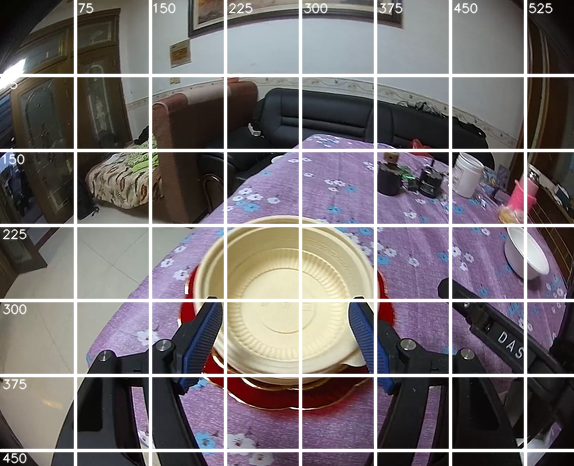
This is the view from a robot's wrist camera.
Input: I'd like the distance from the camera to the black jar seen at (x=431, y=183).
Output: ~16.4 inches
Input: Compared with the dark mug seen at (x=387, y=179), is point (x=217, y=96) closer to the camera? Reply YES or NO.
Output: NO
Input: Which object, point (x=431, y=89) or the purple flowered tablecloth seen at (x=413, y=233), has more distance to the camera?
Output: point (x=431, y=89)
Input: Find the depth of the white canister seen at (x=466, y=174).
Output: ~16.2 inches
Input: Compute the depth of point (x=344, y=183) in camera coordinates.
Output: ~17.7 inches
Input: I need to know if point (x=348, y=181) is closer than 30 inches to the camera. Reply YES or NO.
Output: YES
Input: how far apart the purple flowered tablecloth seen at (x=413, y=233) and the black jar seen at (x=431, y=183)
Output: ~7.3 inches
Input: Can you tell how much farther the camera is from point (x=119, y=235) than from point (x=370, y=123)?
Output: ~7.6 inches
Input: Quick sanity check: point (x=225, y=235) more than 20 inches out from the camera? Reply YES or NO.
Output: NO
